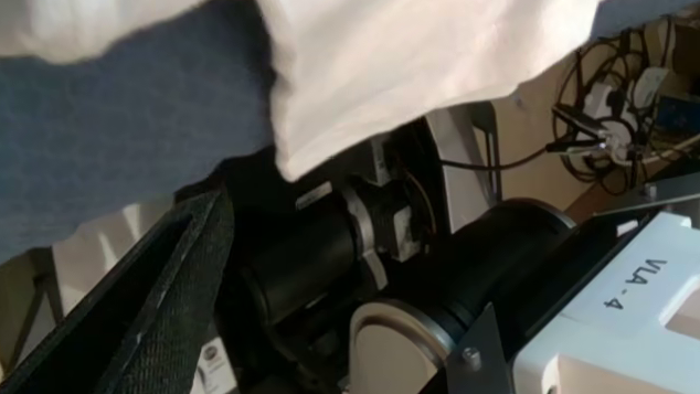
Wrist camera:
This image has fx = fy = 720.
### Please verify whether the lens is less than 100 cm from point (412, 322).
yep

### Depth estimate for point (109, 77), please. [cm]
16.5

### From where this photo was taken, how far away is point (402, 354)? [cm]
50.2

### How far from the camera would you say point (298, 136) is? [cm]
23.2

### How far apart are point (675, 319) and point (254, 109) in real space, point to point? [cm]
32.5

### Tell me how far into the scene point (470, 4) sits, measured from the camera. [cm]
24.4

